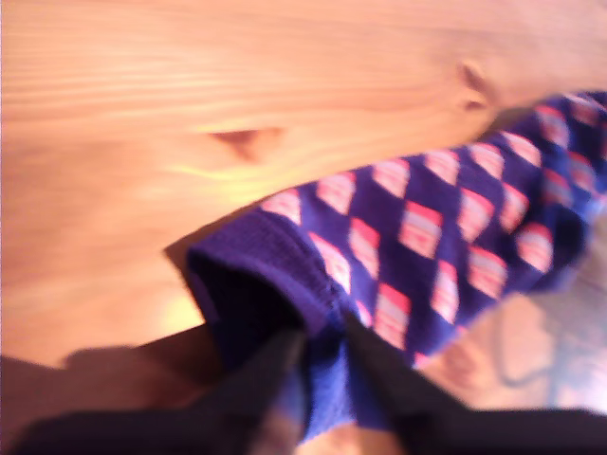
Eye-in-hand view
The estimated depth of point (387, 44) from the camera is 21.0 centimeters.
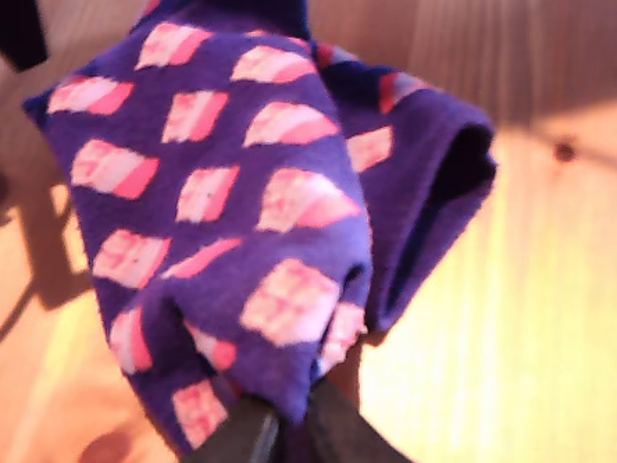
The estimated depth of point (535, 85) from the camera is 21.6 centimeters.
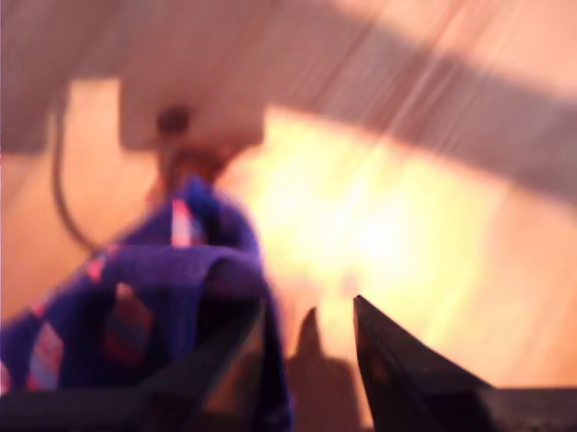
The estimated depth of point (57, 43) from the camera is 19.2 centimeters.
